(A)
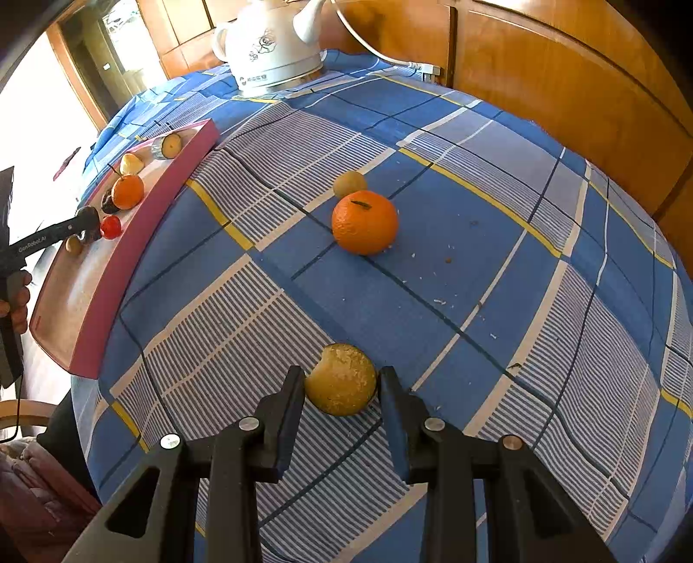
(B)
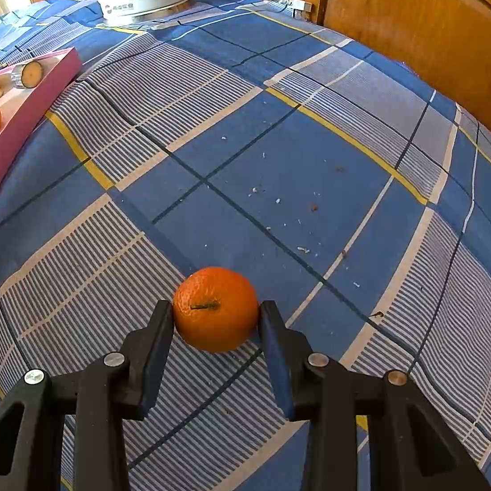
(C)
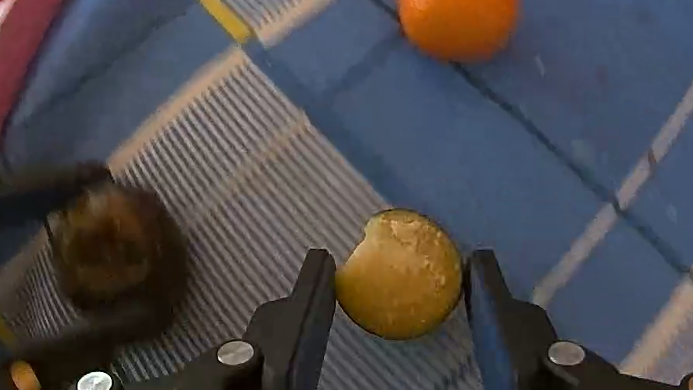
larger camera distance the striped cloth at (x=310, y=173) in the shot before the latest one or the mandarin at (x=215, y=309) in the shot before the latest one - the striped cloth
